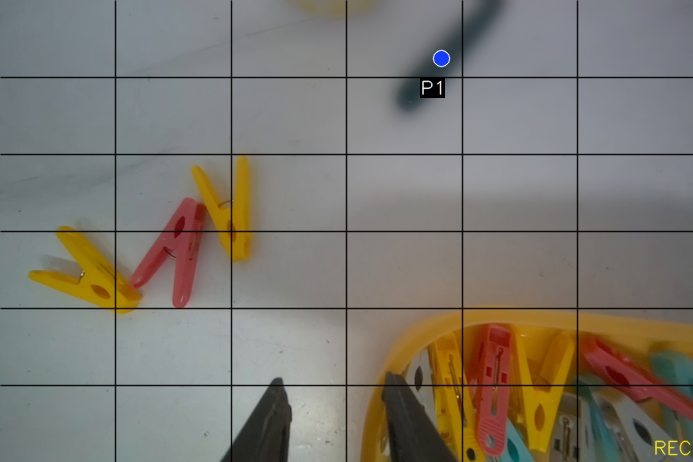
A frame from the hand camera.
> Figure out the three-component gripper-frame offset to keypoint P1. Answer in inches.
2.6 right, 4.1 up, 4.6 forward
